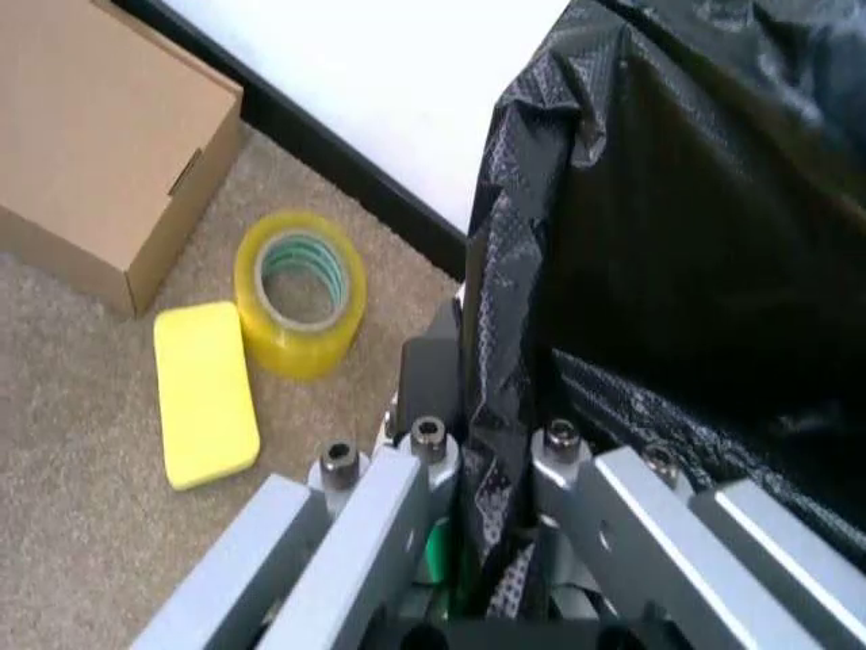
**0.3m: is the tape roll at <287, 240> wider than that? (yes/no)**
No.

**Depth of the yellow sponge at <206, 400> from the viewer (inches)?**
13.9in.

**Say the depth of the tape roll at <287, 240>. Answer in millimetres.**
427mm.

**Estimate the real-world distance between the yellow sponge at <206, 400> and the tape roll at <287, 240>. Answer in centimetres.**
13.7cm.

